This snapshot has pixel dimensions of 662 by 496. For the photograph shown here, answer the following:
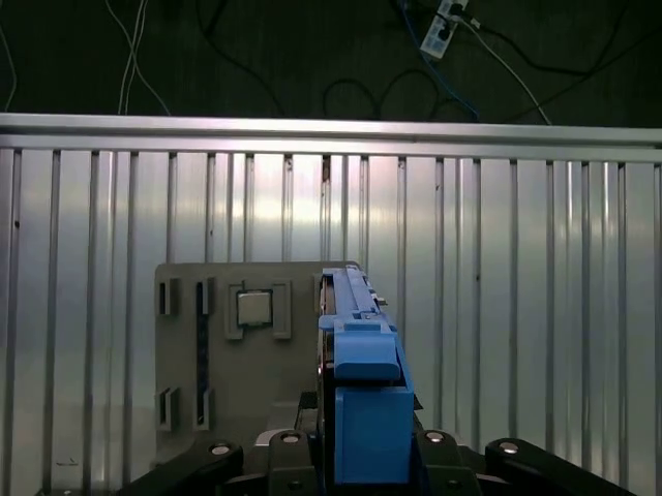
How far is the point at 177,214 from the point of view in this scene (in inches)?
16.79

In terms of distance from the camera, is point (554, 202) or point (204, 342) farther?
point (554, 202)

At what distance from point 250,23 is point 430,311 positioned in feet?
3.942

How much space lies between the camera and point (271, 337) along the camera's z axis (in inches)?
16.32

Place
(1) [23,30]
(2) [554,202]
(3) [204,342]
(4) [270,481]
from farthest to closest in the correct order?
1. (1) [23,30]
2. (2) [554,202]
3. (3) [204,342]
4. (4) [270,481]

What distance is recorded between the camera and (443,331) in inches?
16.95

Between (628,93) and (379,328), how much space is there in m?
1.633

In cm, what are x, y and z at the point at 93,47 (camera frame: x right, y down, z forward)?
(-73.4, -64.3, 126.7)

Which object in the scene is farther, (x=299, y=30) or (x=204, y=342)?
(x=299, y=30)

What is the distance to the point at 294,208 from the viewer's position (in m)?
0.430

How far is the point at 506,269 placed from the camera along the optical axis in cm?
43.6

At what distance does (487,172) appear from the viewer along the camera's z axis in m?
0.437

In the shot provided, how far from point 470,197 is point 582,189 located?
12.8cm

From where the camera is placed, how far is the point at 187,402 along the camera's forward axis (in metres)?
0.408

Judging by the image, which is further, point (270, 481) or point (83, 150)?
point (83, 150)

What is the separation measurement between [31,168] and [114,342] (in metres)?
0.201

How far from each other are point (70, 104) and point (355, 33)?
3.000ft

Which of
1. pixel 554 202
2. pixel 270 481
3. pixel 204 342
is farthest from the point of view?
pixel 554 202

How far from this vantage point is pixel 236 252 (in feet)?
1.399

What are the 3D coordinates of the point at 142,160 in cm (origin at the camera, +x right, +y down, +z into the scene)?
(-19.5, -9.6, 42.7)

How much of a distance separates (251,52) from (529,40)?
891 millimetres

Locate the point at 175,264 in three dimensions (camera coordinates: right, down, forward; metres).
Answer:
(-0.155, 0.012, 0.415)

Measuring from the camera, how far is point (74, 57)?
126.5 centimetres
